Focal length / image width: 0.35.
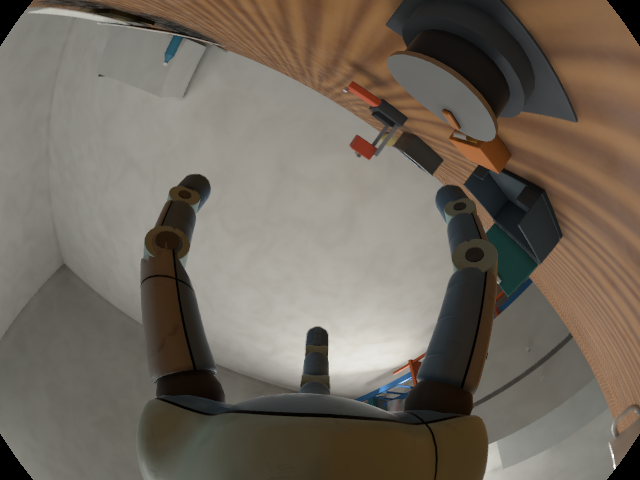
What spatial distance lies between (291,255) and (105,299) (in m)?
4.01

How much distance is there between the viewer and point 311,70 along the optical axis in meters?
0.53

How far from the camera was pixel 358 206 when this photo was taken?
70.87 inches

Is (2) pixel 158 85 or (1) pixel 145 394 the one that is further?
(1) pixel 145 394

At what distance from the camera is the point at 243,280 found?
7.437 feet

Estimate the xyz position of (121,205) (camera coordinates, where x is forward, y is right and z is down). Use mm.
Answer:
(1816, -2226, -387)

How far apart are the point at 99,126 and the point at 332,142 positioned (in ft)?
8.09

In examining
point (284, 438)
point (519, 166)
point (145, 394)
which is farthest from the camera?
point (145, 394)

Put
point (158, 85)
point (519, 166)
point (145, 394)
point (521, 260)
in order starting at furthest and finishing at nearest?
point (145, 394) → point (158, 85) → point (521, 260) → point (519, 166)

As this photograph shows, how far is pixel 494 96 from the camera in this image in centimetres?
7.3

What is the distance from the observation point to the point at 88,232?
2024 mm

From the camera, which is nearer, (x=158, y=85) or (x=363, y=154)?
(x=363, y=154)

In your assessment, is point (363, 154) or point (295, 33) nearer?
point (295, 33)

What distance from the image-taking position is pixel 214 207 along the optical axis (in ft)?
6.01

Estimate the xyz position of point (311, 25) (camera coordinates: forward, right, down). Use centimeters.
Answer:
(19.2, -1.1, -27.0)

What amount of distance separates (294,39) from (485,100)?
38.1 centimetres

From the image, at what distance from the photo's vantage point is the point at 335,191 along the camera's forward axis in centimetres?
174.0

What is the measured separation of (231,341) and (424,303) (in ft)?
8.92

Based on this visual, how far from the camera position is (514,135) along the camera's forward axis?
0.14 metres

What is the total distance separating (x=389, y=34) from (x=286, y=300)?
245.4cm

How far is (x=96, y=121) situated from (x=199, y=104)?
1.44 m

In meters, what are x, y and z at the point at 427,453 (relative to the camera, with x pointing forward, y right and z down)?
(0.022, 0.018, 0.035)

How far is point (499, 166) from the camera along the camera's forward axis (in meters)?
0.18
